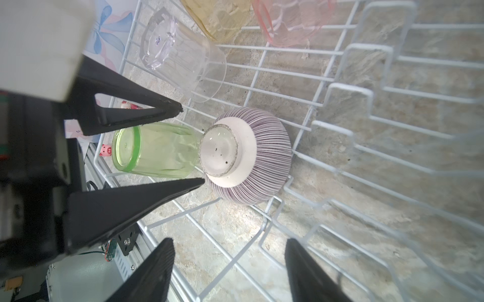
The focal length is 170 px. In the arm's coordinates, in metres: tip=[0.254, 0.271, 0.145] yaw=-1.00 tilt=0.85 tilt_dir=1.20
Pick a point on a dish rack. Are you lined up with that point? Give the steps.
Dish rack: at (379, 199)
Spot straight below the gripper: (288, 213)
Error right in the image ~ 0.086 m
Error up in the image ~ 0.019 m
Image right, in the arm's axes = (cos(yaw), sin(yaw)) = (cos(-1.00), sin(-1.00)) = (0.540, -0.841)
Image up, in the arm's axes = (-sin(yaw), cos(yaw)) = (0.841, 0.540)
Move = error right * image right + error up * image up = 0.086 * (0.540, -0.841) + 0.019 * (0.841, 0.540) = (0.062, -0.062) m
Target = tip + move = (0.254, 0.271) + (0.062, -0.062) = (0.316, 0.209) m
Distance to move = sqrt(0.062**2 + (-0.062)**2) = 0.088 m
Lined up (within 0.02 m)? 0.088 >= 0.02, so no
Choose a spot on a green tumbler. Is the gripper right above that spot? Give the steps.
Green tumbler: at (155, 149)
Spot straight below the gripper: (288, 213)
Error right in the image ~ -0.135 m
Error up in the image ~ 0.073 m
Image right, in the arm's axes = (cos(yaw), sin(yaw)) = (cos(-1.00), sin(-1.00)) = (0.540, -0.841)
Image up, in the arm's axes = (-sin(yaw), cos(yaw)) = (0.841, 0.540)
Move = error right * image right + error up * image up = -0.135 * (0.540, -0.841) + 0.073 * (0.841, 0.540) = (-0.012, 0.153) m
Target = tip + move = (0.254, 0.271) + (-0.012, 0.153) = (0.242, 0.424) m
Distance to move = sqrt((-0.012)**2 + 0.153**2) = 0.153 m
Lined up (within 0.02 m)? 0.153 >= 0.02, so no
